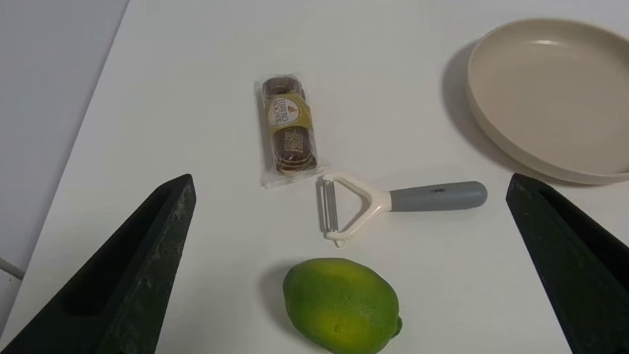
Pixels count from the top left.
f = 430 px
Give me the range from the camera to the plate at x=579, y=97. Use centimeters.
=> 45.2
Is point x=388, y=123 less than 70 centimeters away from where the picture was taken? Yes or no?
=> Yes.
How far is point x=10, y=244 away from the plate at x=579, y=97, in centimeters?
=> 55.4
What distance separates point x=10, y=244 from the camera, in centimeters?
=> 34.2
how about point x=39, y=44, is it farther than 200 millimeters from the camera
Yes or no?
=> Yes.
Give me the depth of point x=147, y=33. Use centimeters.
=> 51.1
